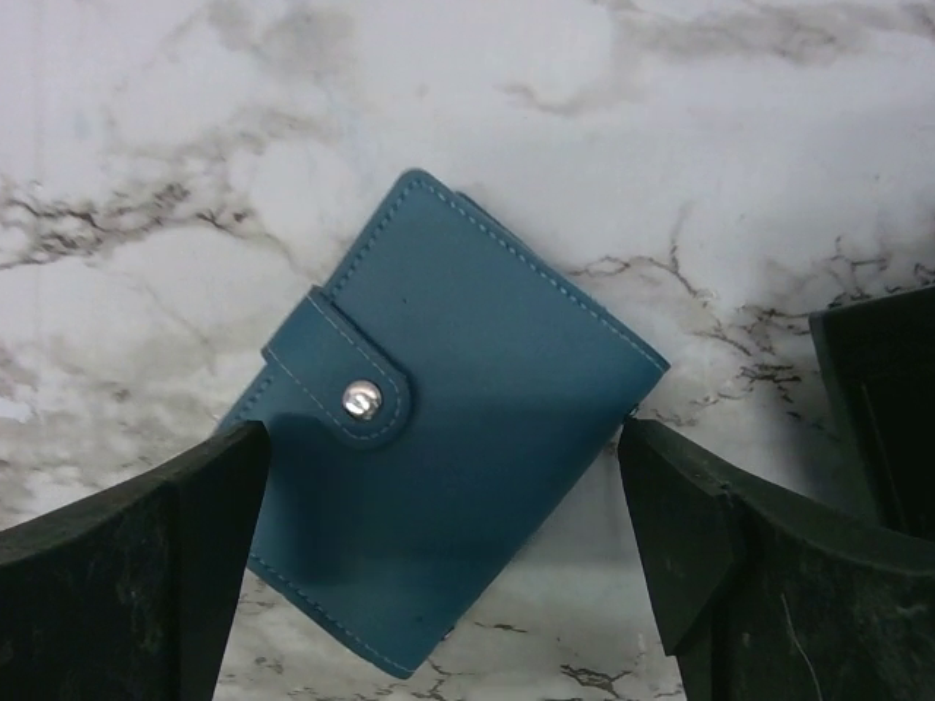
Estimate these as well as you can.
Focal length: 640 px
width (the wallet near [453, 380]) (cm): 10.2
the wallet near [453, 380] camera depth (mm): 152
